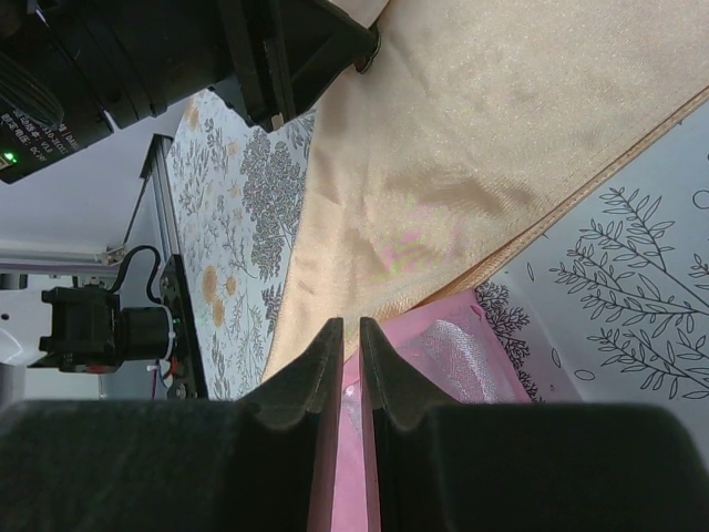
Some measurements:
(1) Note to self: check how much farther the point at <1, 231> is from the camera than the point at <332, 50>. Report lengths in centimeters.
Solution: Roughly 44.8 cm
(2) Let me know how far beyond the point at <678, 369> the point at <404, 323> sits along the viewing direction. Report lengths in centimeters.
Solution: Roughly 7.3 cm
(3) If I'm looking through this camera, how far away is the point at <681, 188> (centimeters)?
Solution: Roughly 14.5 cm
(4) Guess how far the point at <27, 329> is from the lens. Report lengths in centimeters.
Solution: Roughly 39.5 cm
(5) What depth does the camera see the point at <517, 135> at (centimeters)?
Solution: Roughly 19.4 cm
